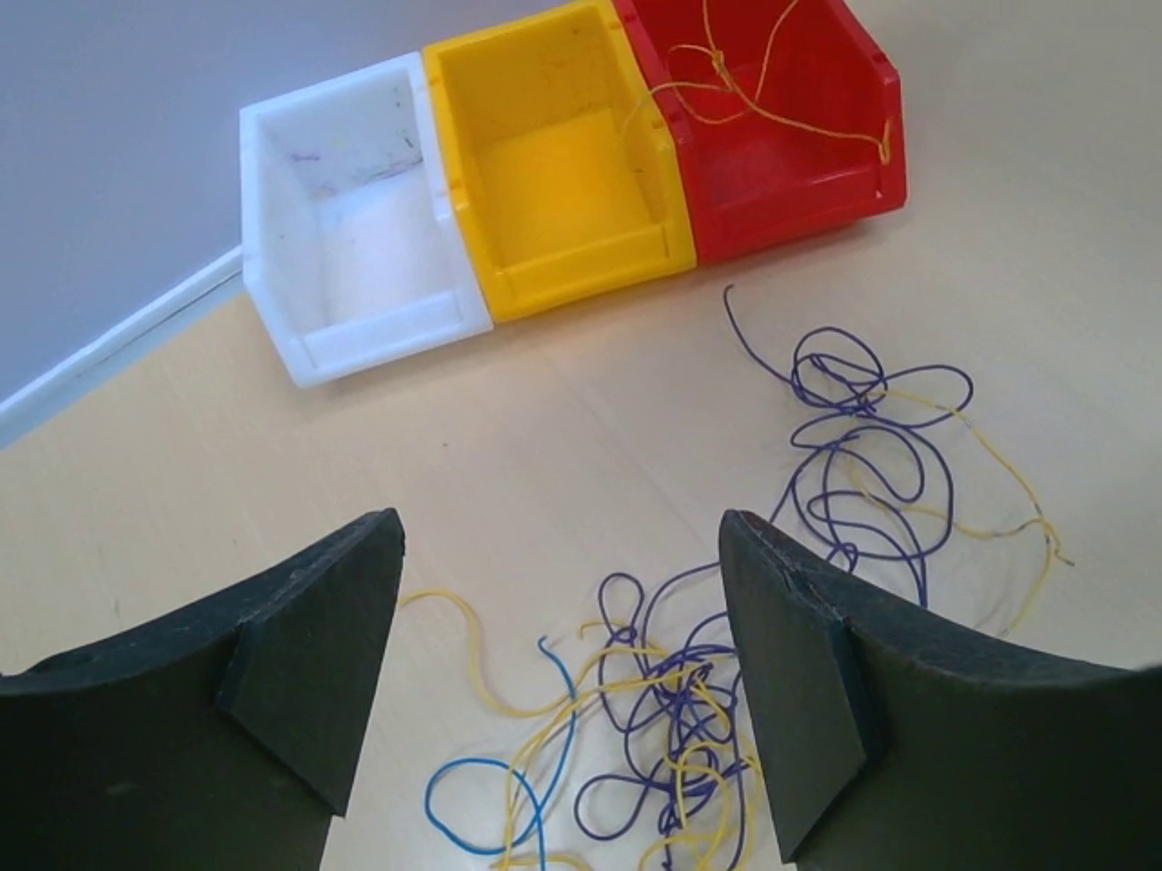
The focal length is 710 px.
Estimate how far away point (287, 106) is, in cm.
44.0
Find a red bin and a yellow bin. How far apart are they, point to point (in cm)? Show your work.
Red bin: at (781, 162), depth ≈ 44.9 cm
Yellow bin: at (554, 135), depth ≈ 49.3 cm
Difference across the image ≈ 15.1 cm
Depth difference = 49.3 - 44.9 = 4.4 cm
Distance = √(difference across the image² + depth difference²) = √(15.1² + 4.4²) = 15.7 cm
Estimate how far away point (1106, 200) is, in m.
0.405
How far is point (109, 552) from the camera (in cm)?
42.1
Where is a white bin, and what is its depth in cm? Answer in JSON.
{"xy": [356, 267], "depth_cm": 47.7}
